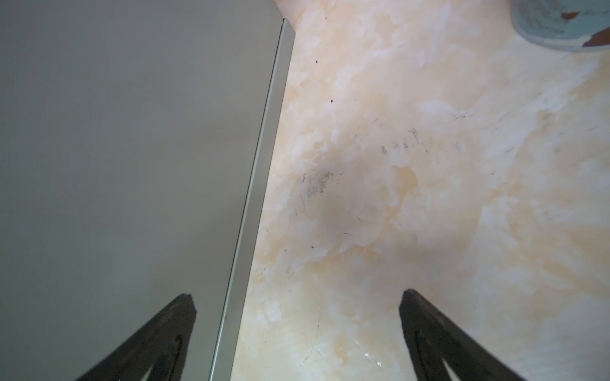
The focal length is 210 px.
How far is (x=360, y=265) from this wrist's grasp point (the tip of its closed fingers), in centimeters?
6.9

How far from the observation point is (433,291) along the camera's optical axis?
0.405 ft

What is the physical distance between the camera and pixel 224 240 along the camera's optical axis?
0.167 metres

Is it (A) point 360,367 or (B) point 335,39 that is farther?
(B) point 335,39

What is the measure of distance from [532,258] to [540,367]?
0.045m

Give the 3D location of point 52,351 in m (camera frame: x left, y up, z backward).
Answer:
(0.102, -0.067, -0.089)

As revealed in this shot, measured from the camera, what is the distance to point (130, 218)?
11.3 cm

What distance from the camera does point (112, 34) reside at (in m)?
0.104

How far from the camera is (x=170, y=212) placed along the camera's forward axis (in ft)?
0.428

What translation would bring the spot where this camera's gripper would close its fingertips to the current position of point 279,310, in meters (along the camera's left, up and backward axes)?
(0.012, -0.044, -0.071)

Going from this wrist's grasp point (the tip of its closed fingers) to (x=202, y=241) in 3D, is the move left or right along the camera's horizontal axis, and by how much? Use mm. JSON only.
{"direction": "left", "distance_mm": 65}

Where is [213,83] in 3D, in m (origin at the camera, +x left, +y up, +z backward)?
(0.060, 0.066, -0.156)

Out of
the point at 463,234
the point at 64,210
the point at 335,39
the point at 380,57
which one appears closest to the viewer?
the point at 64,210

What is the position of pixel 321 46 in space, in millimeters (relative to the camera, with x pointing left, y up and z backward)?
(-26, 129, -218)

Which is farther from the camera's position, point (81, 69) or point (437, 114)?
point (437, 114)

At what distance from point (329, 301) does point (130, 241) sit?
0.417 ft

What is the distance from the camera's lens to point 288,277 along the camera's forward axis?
0.556 feet

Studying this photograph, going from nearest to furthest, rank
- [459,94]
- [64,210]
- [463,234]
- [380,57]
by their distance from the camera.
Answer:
[64,210] < [463,234] < [459,94] < [380,57]

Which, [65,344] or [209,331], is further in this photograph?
[209,331]

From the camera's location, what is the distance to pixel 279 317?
164 mm

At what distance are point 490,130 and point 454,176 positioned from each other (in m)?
0.033

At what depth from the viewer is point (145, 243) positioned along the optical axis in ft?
0.391

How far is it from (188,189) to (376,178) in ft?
0.430

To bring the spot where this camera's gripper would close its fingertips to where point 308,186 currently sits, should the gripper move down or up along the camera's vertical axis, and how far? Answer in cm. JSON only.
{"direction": "up", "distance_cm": 4.6}

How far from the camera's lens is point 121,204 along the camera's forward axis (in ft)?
0.357

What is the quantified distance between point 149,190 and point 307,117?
5.47 inches

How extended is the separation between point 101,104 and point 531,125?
0.747ft
